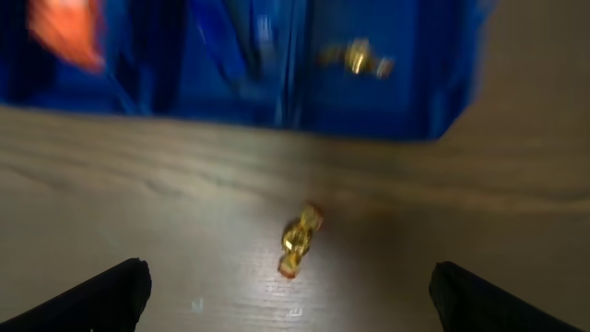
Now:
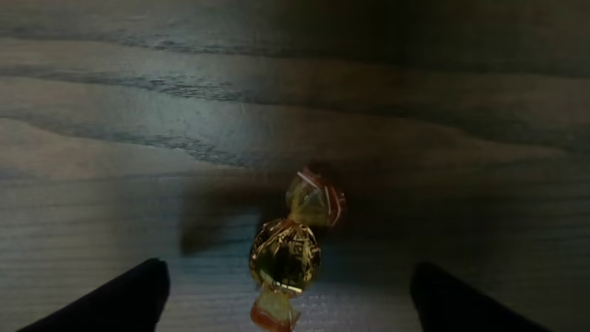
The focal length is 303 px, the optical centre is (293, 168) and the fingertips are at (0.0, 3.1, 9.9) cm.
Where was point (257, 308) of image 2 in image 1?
[281, 266]
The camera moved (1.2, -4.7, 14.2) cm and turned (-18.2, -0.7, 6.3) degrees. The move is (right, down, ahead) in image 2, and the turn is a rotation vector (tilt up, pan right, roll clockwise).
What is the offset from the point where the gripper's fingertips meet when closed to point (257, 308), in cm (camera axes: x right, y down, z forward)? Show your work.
Same point in image 1: (281, 266)
Lens distortion: small
With the camera's turn undone = (281, 266) rotated by (18.2, 0.7, -6.3) degrees = (290, 167)
Disparity in y = 167 - 308 = -141 px
Pixels from centre = 167 - 168 = -1 px
Depth = (focal length · move down - pixels from centre · move ahead) / disparity = (303 · (-4.7) - (-1) · 14.2) / (-141) = (-1424.1 - (-14.2)) / (-141) = -1409.9 / (-141) = 10.0 cm
Right of the camera = (x - centre x) · depth / focal length = (257 - 293) · 10.0 / 303 = -1.2 cm
Down from the camera = (y - centre y) · depth / focal length = (308 - 168) · 10.0 / 303 = 4.6 cm
From the fingertips = (right, down, depth) - fingertips = (-1.2, 4.6, 10.0) - (0.0, 3.1, 9.9) = (-1.2, 1.5, 0.1) cm
Between the fingers? maybe
